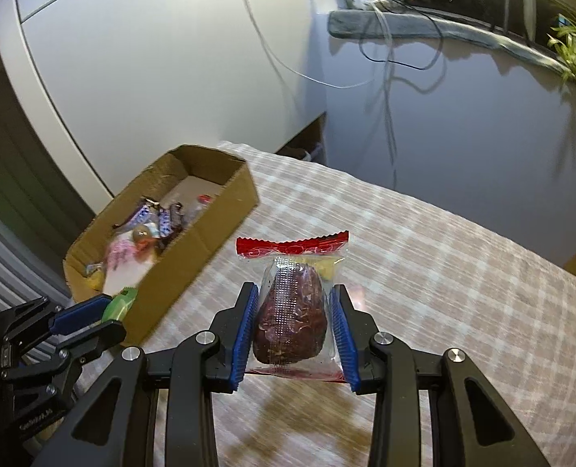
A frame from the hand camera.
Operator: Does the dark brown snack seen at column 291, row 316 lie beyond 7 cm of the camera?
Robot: yep
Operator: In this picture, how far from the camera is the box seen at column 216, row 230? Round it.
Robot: 27 cm
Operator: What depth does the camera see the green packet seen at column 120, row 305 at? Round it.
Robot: 14 cm
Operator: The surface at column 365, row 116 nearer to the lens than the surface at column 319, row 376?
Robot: nope
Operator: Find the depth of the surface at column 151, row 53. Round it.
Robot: 27 cm
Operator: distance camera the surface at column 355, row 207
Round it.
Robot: 29 cm
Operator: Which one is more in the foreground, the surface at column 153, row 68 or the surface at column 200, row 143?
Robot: the surface at column 153, row 68
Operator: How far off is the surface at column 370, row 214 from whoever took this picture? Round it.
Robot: 28 cm
